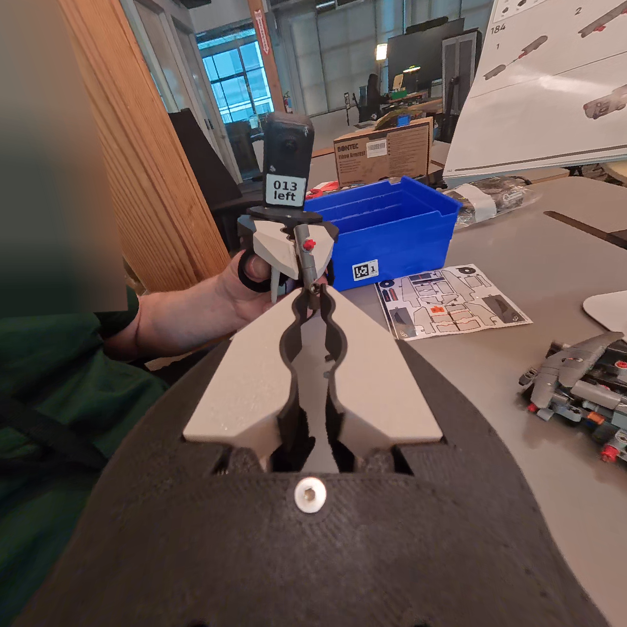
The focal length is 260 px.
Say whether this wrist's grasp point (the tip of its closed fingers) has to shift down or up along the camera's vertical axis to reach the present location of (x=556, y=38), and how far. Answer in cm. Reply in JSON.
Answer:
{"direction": "up", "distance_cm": 23.8}

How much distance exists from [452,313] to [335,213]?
0.32m

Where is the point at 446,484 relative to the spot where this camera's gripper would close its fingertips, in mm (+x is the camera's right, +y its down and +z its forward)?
(27, 50, -98)

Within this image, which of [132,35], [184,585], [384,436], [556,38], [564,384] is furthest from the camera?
[132,35]

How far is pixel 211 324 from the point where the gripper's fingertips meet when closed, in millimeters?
251

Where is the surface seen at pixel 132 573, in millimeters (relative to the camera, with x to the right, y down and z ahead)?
(-28, 40, 40)

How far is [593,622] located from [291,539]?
0.152ft

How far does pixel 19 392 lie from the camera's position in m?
0.19

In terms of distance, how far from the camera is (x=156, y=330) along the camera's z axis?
373mm

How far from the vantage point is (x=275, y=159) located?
24.7 cm

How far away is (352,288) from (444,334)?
0.547ft

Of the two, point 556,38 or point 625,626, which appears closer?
point 625,626

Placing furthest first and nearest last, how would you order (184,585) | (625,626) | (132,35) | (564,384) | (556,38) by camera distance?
(132,35) → (556,38) → (564,384) → (625,626) → (184,585)

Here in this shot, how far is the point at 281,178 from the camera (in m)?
0.26

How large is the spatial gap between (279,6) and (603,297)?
745.9 cm

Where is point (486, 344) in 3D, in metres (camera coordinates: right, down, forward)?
(0.197, 0.036, 0.300)

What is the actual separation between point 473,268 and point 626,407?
0.27 metres

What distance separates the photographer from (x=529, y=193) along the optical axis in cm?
50.8

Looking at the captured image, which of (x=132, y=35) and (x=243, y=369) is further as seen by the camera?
(x=132, y=35)

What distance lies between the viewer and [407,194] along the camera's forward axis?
0.52 meters

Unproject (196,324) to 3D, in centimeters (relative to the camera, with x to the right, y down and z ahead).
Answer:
(-16.2, 1.5, 36.3)

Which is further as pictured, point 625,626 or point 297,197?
point 297,197

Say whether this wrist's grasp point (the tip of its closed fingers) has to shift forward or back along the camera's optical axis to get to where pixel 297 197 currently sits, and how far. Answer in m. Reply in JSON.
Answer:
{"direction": "forward", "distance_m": 0.126}

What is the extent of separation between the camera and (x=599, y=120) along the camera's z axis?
0.21 metres

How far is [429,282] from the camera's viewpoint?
409mm

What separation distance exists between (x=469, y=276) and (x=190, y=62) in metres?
6.04

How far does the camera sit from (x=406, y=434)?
6.4 cm
